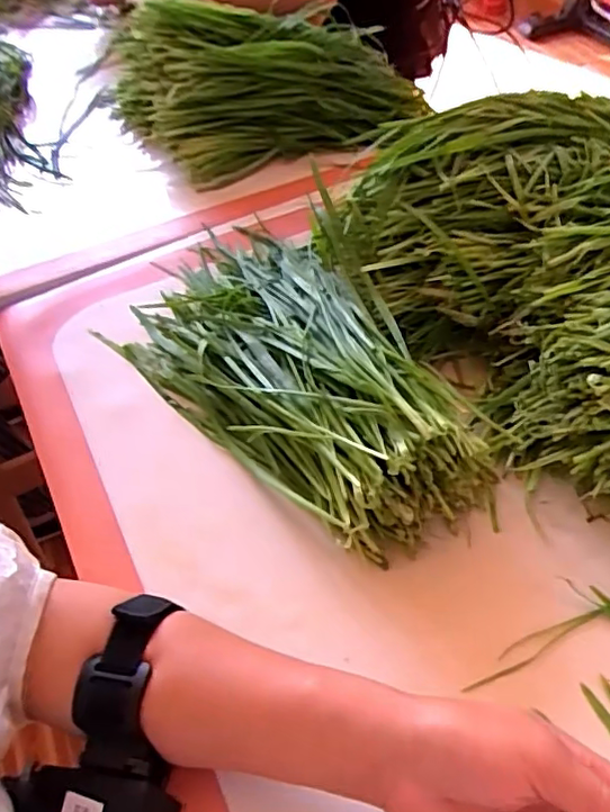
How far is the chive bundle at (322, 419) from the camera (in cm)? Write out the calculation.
Edges: (182, 269), (450, 523)
Real size ≈ 26.9 cm
Size in pixels = √((450 - 182)² + (523 - 269)²) = 369 px
Focal length ≈ 660 px
Depth = focal length × real size / size in pixels = 660 × 26.9 / 369 = 48.1 cm
